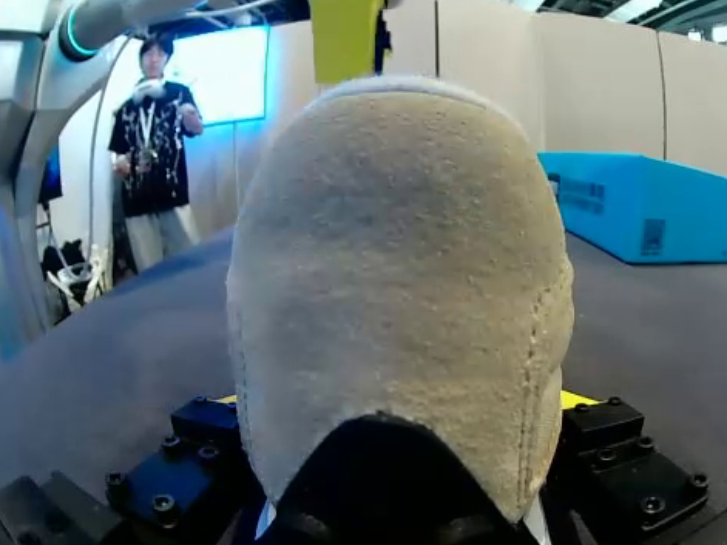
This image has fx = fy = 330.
Camera-to-pixel (247, 465) range?
Pixel (247, 465) sits about 0.07 metres away.
Camera-to-pixel (428, 20) range?
Pixel (428, 20) sits about 1.30 metres away.
Camera-to-pixel (525, 79) range?
Pixel (525, 79) sits about 1.42 metres away.
Camera-to-pixel (436, 50) range?
Pixel (436, 50) sits about 1.35 metres away.
Camera-to-pixel (599, 51) range?
Pixel (599, 51) sits about 1.16 metres away.
Camera-to-pixel (585, 213) range?
Pixel (585, 213) sits about 0.41 metres away.
Is pixel (559, 51) nearer than 1 metre to the camera or not? (Y/N)
N
Tell me how far it is between pixel (428, 20) and pixel (247, 465).
That's roughly 1.87 metres.
